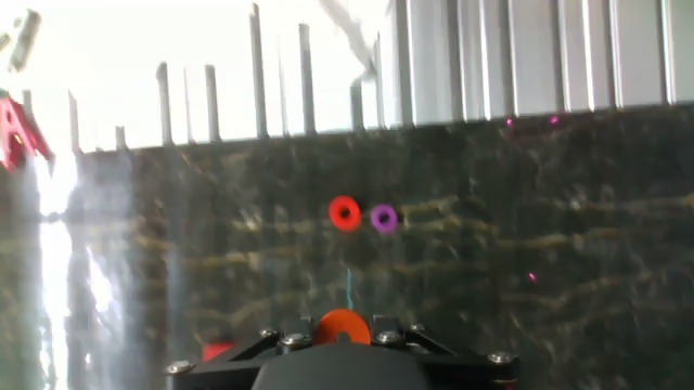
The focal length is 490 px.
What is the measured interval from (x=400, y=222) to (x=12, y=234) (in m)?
0.329

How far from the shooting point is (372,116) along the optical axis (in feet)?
1.310

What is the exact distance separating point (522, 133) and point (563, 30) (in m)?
0.088

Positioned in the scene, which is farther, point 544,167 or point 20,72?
point 20,72

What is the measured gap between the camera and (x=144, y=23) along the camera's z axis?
0.411 metres

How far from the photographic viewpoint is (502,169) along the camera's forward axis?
0.390 m

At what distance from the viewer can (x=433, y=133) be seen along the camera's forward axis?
1.296 ft

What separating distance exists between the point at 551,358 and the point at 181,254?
0.308m

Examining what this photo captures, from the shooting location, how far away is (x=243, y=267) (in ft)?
1.322

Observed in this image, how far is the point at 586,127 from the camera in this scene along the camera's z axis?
0.387m

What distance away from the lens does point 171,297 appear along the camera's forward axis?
16.00 inches

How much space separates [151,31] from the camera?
41.0 cm

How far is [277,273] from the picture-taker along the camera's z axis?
0.401 m

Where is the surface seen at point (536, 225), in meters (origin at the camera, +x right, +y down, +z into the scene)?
(0.146, 0.028, 0.387)

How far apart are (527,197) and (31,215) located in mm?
411

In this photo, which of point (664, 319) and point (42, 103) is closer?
point (664, 319)

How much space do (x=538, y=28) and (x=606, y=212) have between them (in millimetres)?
155

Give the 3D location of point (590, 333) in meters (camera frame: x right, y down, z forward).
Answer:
(0.186, 0.111, 0.383)

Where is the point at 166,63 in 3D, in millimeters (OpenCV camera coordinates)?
(-153, -106, 409)

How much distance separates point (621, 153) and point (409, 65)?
0.589 ft

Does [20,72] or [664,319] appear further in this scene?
[20,72]
